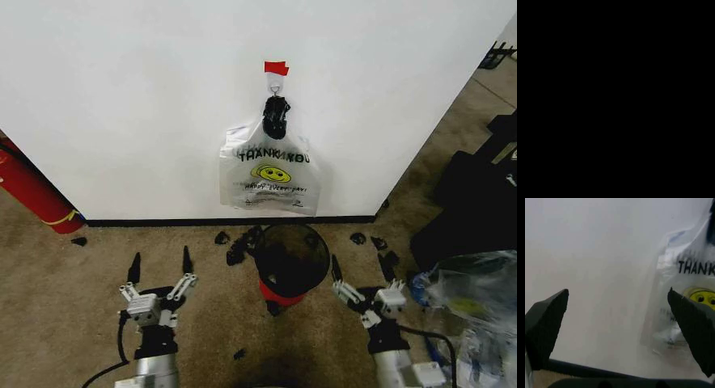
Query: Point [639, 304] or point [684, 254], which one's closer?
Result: point [684, 254]
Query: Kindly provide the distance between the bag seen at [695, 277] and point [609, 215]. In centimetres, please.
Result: about 32.0 cm
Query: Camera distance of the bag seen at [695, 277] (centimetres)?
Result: about 45.1 cm
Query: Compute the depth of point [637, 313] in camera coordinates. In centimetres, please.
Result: about 51.0 cm
